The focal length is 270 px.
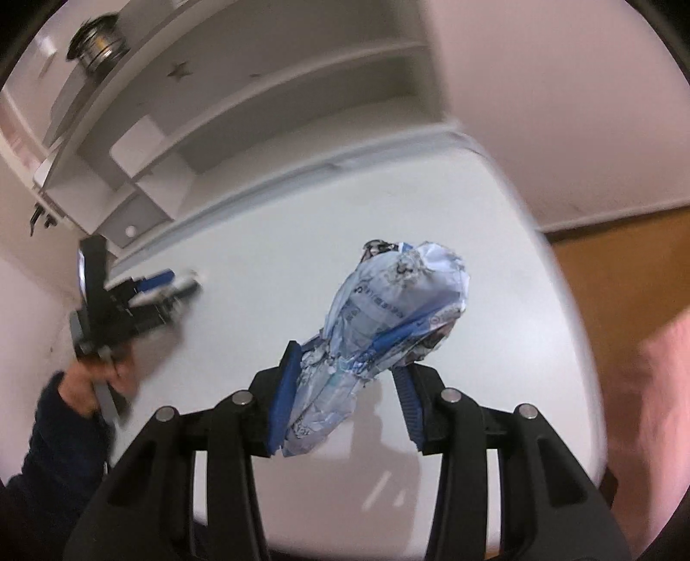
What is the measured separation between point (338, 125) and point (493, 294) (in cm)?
35.7

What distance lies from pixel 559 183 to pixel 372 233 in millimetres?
718

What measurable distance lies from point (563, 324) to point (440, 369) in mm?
108

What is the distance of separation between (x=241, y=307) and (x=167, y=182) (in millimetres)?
343

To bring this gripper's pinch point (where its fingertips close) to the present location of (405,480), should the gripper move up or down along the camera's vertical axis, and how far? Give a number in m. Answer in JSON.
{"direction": "down", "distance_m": 0.098}

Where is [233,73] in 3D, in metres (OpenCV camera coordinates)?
(-0.193, -0.358, 0.313)

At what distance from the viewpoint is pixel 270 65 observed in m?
0.31

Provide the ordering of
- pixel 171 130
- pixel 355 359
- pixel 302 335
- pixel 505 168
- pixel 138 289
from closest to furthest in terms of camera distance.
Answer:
1. pixel 355 359
2. pixel 302 335
3. pixel 138 289
4. pixel 171 130
5. pixel 505 168

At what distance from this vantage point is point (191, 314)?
279 millimetres

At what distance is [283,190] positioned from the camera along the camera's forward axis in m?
0.33

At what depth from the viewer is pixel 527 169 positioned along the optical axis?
0.52m

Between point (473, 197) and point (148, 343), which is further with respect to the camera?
point (148, 343)

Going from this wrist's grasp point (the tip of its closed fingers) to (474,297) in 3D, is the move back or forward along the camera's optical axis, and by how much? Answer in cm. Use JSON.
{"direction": "forward", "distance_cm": 5.9}

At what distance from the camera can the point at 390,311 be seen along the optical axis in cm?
8.0

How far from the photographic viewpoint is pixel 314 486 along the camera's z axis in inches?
6.08

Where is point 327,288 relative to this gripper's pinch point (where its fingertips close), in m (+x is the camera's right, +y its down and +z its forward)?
(-0.018, -0.032, 0.106)

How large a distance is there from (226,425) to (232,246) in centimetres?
28.7

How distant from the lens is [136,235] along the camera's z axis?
43.5cm

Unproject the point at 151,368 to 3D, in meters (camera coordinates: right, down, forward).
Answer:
(-0.252, 0.110, 0.261)

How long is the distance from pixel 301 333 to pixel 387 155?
0.24m

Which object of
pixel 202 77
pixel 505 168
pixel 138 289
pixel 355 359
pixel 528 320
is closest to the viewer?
pixel 355 359

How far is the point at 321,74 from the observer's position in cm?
23.7

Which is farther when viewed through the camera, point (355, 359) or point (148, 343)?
point (148, 343)

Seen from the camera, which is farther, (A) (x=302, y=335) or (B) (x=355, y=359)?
(A) (x=302, y=335)

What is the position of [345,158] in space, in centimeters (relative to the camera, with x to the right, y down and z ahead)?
(-0.1, -16.6, 32.4)

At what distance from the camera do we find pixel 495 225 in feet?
0.69

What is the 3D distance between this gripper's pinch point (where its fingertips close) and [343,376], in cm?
4.0
